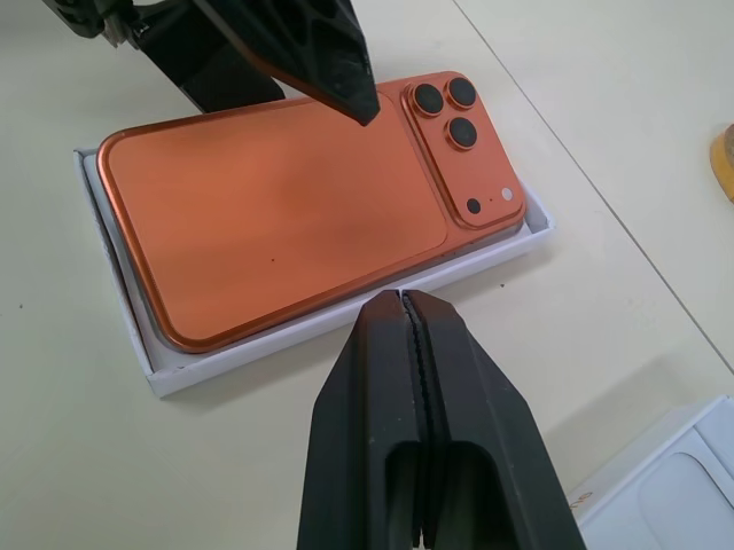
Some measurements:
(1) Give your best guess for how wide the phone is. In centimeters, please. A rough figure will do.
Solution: Approx. 8 cm.
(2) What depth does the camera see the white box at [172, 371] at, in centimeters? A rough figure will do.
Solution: Approx. 14 cm.
